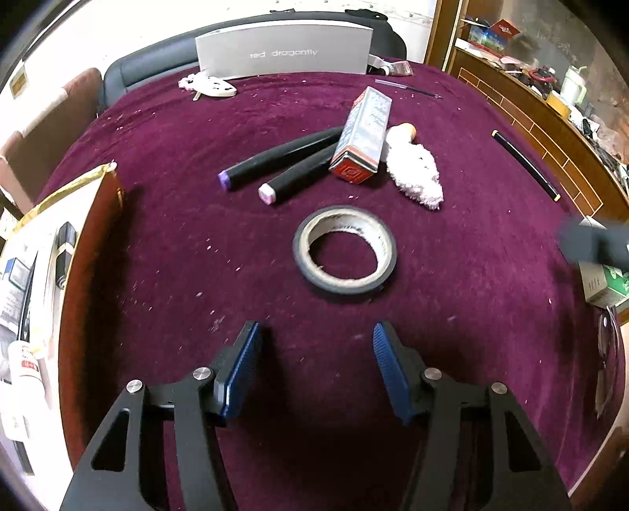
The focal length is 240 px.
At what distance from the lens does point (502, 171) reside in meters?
0.220

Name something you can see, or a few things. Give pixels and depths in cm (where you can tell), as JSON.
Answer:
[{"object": "purple cloth", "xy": [451, 244], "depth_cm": 16.0}, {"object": "wooden tray", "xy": [84, 251]}, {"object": "slim upright-printed box", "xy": [363, 137], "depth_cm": 16.0}, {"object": "grey box", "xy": [283, 53]}, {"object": "fluffy white toy", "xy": [414, 168], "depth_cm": 15.8}]

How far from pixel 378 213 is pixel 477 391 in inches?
5.35

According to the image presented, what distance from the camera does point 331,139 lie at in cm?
19.5

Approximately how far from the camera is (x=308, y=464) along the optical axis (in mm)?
92

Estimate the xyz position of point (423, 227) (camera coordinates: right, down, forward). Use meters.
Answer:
(0.081, -0.029, 0.165)

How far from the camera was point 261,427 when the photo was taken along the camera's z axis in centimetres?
10.1

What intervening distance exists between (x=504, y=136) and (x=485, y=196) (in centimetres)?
23.0

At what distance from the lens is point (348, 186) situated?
18.2 centimetres

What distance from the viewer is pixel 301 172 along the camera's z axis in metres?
0.169

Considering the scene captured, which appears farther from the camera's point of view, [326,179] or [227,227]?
[326,179]

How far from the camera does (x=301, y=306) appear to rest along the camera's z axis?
0.440 ft

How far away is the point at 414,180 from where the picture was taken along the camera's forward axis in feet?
0.519

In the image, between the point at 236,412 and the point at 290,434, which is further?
the point at 290,434

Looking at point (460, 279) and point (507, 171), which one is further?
point (507, 171)

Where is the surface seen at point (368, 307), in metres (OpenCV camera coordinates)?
(0.030, 0.024, 0.135)

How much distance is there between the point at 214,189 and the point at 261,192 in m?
0.047

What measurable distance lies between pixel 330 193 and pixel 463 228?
0.367ft
